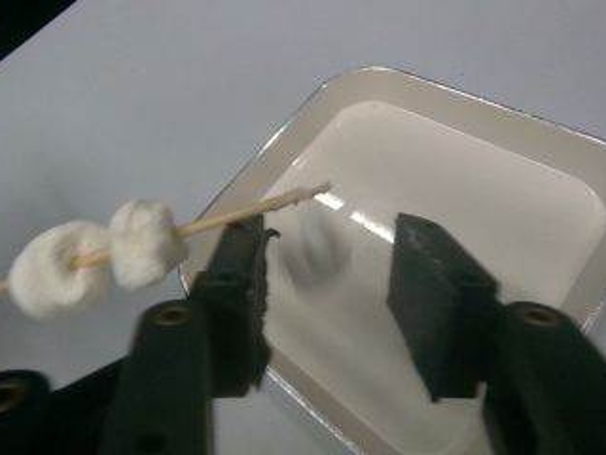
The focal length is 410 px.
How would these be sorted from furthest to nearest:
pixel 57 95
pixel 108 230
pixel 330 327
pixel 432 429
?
1. pixel 57 95
2. pixel 330 327
3. pixel 432 429
4. pixel 108 230

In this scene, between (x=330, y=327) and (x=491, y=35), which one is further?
(x=491, y=35)

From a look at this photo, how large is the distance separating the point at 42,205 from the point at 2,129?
103 mm

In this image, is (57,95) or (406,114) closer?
(406,114)

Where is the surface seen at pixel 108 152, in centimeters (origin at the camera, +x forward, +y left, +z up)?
(26.0, 12.5, 4.8)

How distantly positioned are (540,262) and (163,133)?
0.216 metres

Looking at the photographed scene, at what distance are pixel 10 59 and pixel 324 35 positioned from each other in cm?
28.8

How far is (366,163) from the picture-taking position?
20.6 centimetres

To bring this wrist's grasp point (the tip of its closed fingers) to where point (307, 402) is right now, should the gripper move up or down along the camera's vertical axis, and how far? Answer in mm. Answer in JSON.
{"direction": "down", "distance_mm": 57}

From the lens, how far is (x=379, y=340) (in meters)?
0.164

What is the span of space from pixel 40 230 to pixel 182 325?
0.222m

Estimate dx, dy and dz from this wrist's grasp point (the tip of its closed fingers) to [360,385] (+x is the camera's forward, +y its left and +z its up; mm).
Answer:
(45, -17, -54)

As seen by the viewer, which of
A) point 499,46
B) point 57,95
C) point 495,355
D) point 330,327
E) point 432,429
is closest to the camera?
point 495,355

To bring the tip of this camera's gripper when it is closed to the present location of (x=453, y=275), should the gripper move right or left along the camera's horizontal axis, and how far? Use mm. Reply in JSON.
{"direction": "right", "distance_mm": 22}

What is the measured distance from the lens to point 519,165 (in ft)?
0.610

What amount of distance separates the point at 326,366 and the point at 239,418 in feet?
0.133

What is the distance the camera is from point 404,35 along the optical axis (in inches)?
9.76

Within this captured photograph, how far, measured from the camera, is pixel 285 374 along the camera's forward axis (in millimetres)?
158

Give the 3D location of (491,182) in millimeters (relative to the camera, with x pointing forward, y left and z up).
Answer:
(186, -84, 20)

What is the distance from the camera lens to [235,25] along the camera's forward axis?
0.295 meters

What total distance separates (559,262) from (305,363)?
0.107 m

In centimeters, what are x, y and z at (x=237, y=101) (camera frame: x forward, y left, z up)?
(25.5, 4.1, 7.8)

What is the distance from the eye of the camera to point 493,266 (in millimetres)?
168

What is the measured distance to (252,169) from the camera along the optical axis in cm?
20.3

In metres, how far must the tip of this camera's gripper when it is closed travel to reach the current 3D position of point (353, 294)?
0.069

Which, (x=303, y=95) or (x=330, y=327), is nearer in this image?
(x=330, y=327)

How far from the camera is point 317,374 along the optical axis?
0.535 feet
